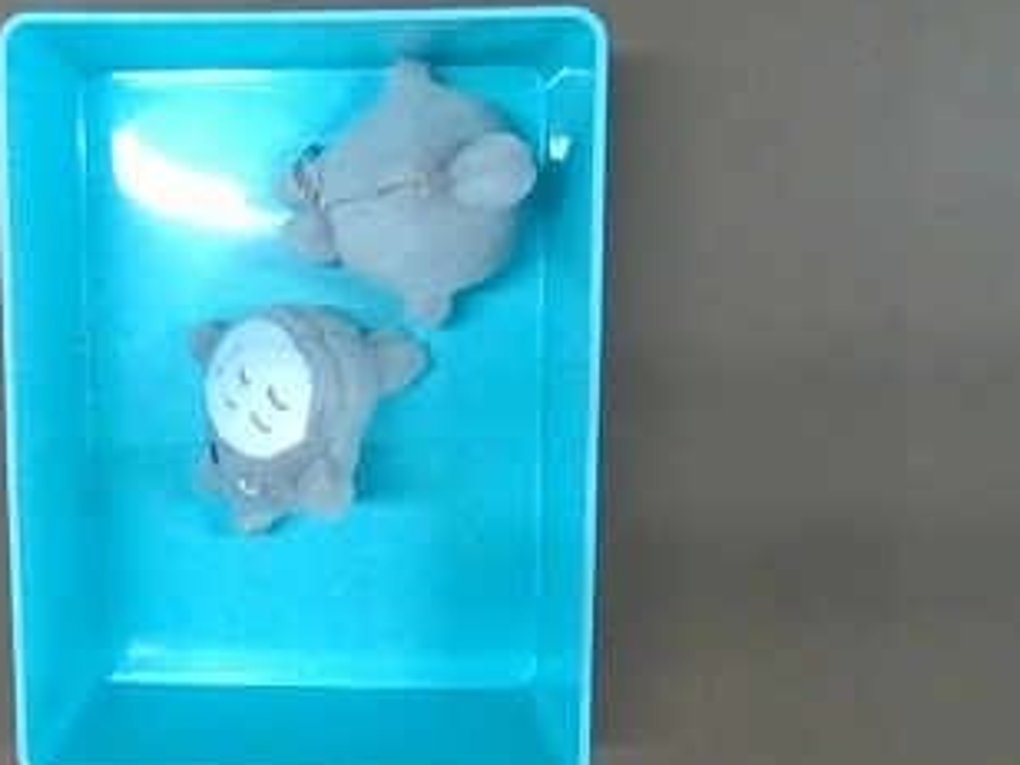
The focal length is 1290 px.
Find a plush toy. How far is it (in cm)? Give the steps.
Pixel: (299, 382)
Edge pixels: (308, 305), (313, 510)
Size in pixels = √((313 − 308)² + (510 − 305)²) = 205 px
Real size ≈ 9.3 cm
Depth = focal length × real size / size in pixels = 1290 × 9.3 / 205 = 58.5 cm
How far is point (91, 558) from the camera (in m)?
0.626
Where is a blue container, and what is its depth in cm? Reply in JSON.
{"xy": [385, 647], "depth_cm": 63.9}
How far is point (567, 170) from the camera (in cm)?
55.8
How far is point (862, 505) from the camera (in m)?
0.621
